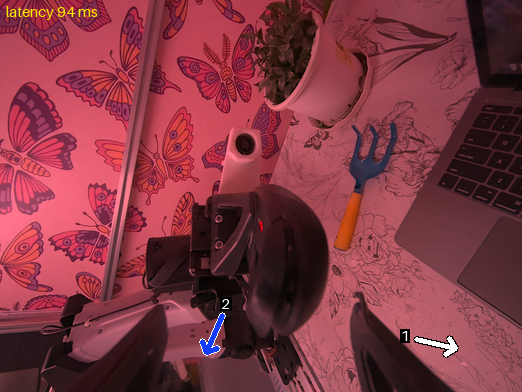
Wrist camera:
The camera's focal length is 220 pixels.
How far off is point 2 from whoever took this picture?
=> ~43.2 cm
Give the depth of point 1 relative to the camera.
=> ~26.8 cm
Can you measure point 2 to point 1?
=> ~39.4 cm
